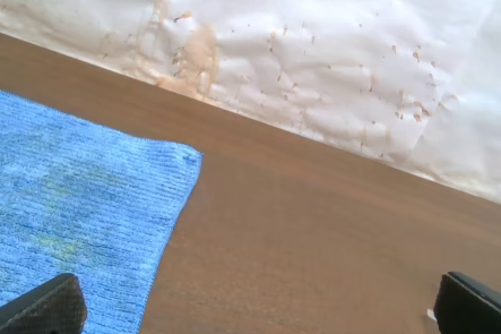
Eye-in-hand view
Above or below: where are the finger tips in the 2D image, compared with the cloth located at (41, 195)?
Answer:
below
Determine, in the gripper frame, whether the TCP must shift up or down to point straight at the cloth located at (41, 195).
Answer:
down
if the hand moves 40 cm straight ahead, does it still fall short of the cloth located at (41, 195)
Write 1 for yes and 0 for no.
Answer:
0
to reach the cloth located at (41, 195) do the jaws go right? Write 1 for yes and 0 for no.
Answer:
0
